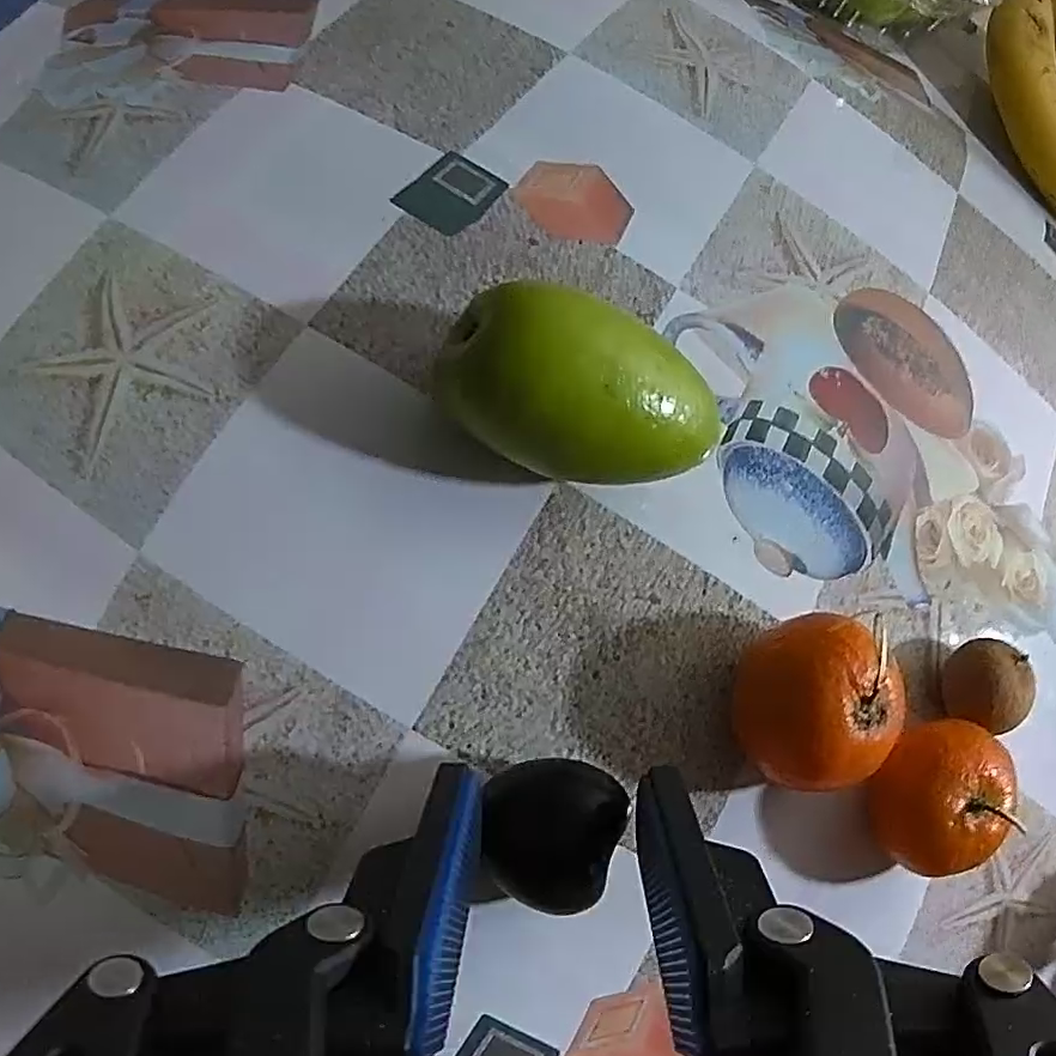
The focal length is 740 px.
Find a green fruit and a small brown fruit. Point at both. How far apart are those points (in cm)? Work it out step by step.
Green fruit: at (547, 372), depth ≈ 12.5 cm
Small brown fruit: at (987, 675), depth ≈ 15.5 cm
Offset in the image plane ≈ 12.1 cm
Depth offset = 15.5 − 12.5 = 3.0 cm
Total distance = √(offset in the image plane² + depth offset²) = √(12.1² + 3.0²) = 12.5 cm
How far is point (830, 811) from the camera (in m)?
0.159
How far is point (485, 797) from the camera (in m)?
0.129
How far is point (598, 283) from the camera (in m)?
0.168
